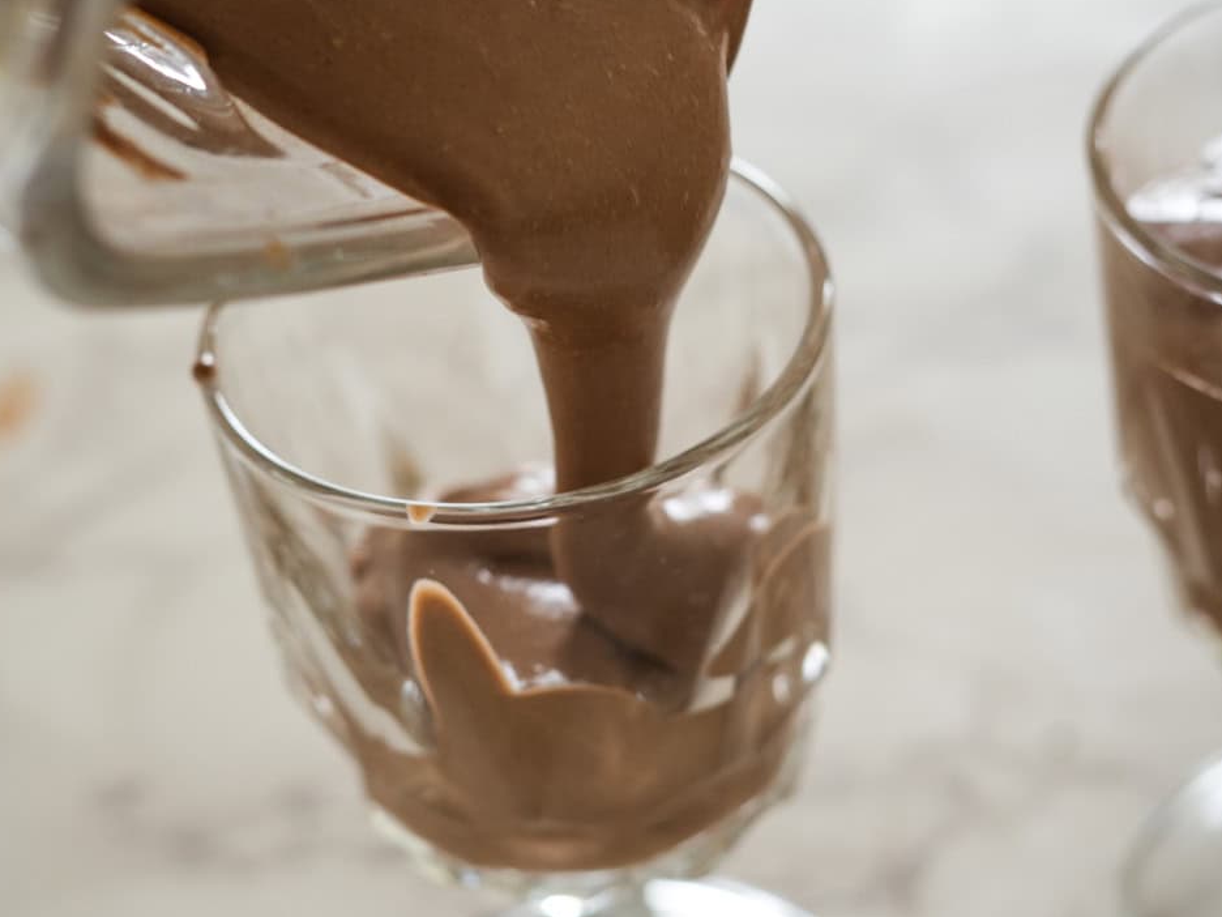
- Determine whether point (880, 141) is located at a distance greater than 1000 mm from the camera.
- No
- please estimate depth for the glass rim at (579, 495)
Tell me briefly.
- It's about 406 mm away.
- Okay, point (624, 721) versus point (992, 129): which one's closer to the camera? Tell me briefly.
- It looks like point (624, 721) is nearer.
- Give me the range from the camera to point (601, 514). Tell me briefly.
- Maybe 410 mm.
